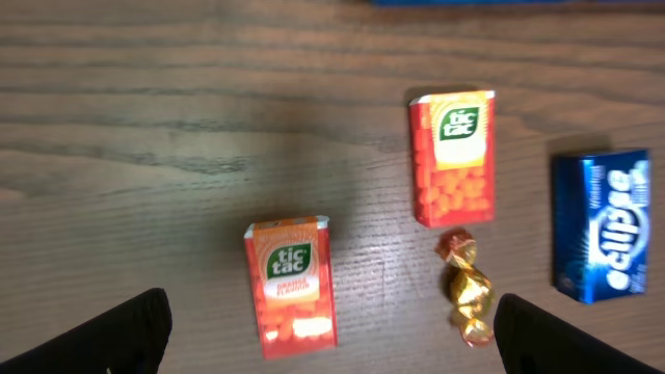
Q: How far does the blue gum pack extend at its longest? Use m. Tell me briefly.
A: 0.076 m or so.
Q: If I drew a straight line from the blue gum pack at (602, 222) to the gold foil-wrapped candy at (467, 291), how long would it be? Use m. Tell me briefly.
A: That's roughly 0.076 m.
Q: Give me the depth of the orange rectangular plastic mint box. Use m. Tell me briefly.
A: Its depth is about 0.158 m.
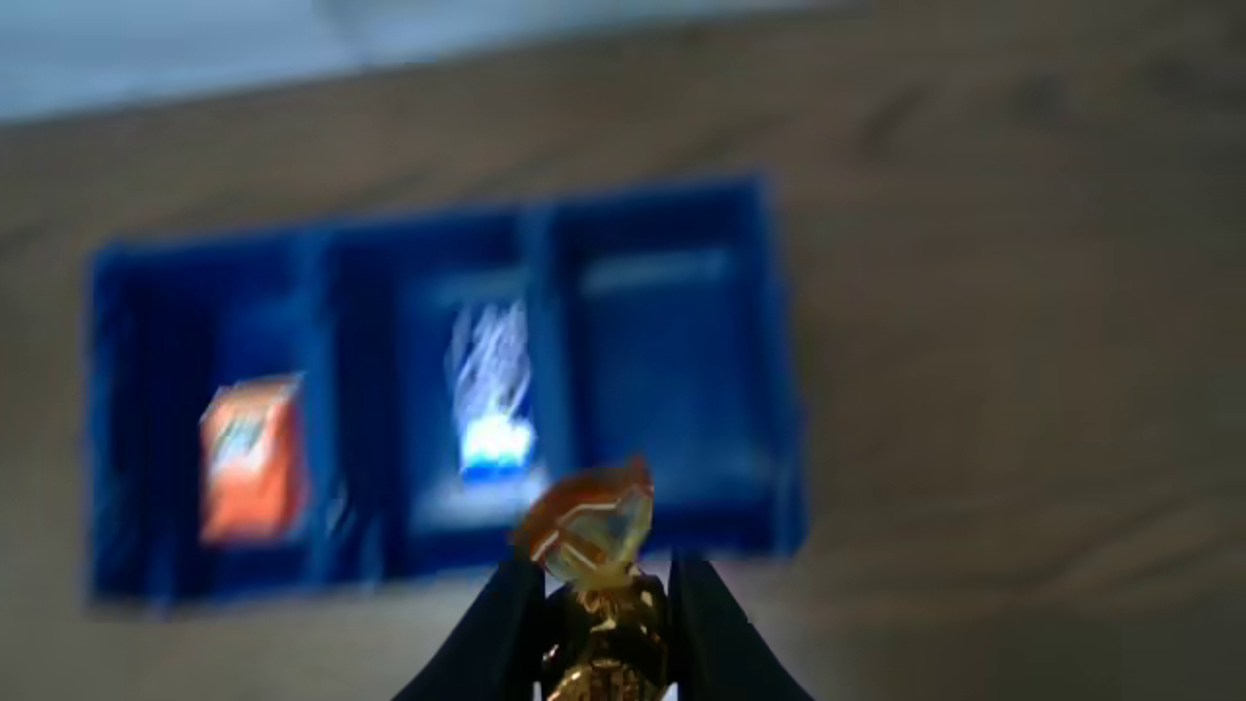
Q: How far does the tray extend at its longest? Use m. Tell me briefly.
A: 0.287 m or so.
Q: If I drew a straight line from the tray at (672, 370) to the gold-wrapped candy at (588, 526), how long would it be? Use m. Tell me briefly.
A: That's roughly 0.260 m.
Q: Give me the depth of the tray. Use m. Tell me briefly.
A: Its depth is about 0.339 m.
